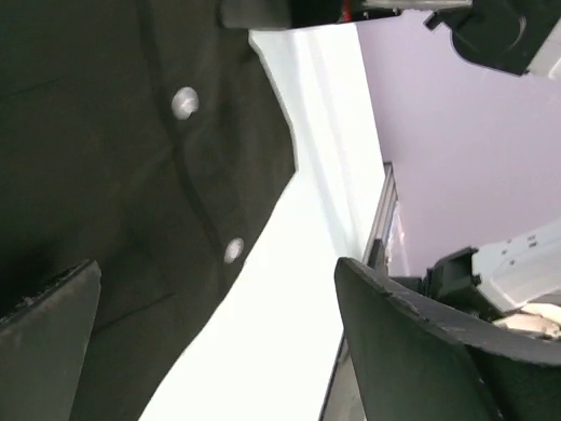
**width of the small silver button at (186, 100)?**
1.4 cm.

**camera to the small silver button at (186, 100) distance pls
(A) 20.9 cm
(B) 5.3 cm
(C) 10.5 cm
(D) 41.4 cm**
(A) 20.9 cm

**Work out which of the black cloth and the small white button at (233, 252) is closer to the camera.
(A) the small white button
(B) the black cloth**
(B) the black cloth

